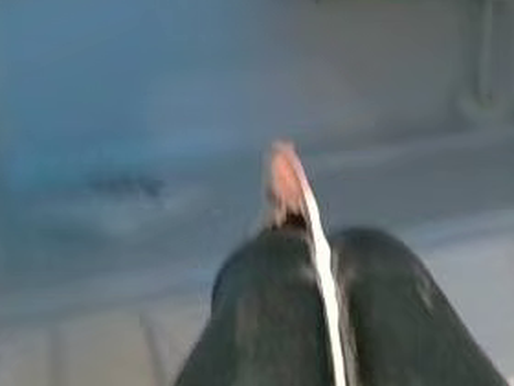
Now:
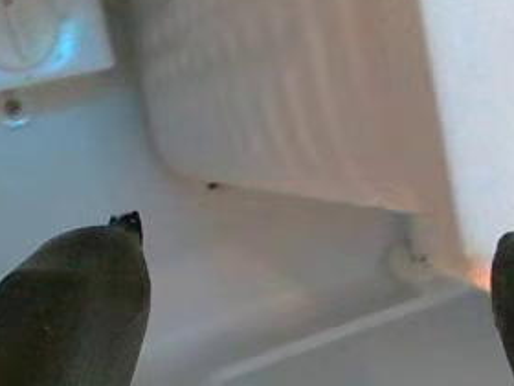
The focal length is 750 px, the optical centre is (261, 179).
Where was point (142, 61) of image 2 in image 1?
out of view
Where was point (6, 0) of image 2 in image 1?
out of view
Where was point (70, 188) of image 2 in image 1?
out of view
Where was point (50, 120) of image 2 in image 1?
out of view
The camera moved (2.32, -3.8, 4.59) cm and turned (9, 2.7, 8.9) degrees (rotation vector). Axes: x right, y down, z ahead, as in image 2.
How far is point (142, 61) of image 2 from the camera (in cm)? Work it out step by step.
Same point in image 1: out of view, so can't triangulate
Depth by eye ≈ 33.4 cm
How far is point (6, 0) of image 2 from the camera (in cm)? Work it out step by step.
Same point in image 1: out of view, so can't triangulate
Depth by eye ≈ 28.9 cm
